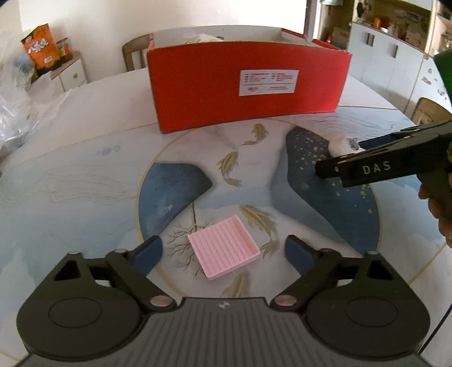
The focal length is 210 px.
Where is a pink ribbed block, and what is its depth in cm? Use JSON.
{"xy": [223, 246], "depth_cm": 15.1}
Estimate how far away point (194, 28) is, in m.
0.318
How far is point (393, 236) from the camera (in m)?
0.157
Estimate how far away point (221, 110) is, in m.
0.253
